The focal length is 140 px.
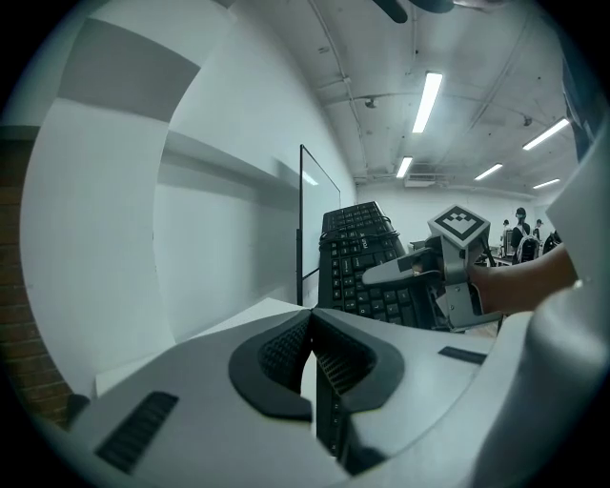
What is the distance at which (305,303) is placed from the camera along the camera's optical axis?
160.0 centimetres

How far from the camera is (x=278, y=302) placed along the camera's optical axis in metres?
0.724

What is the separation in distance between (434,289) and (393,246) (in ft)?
0.342

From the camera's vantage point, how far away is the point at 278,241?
115.8cm

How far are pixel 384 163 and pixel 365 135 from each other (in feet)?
5.057

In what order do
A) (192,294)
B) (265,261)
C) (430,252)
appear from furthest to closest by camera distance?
1. (265,261)
2. (192,294)
3. (430,252)

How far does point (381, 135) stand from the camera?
2.500m

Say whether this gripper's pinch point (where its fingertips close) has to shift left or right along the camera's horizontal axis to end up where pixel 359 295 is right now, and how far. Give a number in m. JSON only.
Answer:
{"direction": "right", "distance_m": 0.072}

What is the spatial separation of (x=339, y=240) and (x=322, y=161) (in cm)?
173.1

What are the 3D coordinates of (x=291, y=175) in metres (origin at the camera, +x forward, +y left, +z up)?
(1.012, 0.100, 0.493)

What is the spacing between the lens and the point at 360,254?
0.241 m

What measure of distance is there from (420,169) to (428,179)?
54.6cm

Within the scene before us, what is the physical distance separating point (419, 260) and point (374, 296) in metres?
0.078

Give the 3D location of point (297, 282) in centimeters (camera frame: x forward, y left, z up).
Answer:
(87.3, 4.2, -25.1)

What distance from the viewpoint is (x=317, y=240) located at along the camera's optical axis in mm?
1122

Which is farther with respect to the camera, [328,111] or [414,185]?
[414,185]

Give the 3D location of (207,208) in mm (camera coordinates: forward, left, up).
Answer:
(615, 473, 165)

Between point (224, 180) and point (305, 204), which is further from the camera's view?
point (305, 204)

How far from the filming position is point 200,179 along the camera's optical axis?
56.5 cm

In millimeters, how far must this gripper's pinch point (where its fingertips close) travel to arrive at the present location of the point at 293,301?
1410

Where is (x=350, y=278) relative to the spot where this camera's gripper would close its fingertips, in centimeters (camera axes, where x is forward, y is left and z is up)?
(10.9, -6.4, -0.5)

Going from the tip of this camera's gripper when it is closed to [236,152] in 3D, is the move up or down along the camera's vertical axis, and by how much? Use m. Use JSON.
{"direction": "up", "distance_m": 0.469}

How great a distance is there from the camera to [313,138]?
139.4 cm

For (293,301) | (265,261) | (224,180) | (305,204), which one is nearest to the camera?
(224,180)

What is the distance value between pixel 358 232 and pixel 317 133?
1.822m

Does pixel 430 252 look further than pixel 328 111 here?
No

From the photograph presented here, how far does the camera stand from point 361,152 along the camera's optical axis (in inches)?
116.54
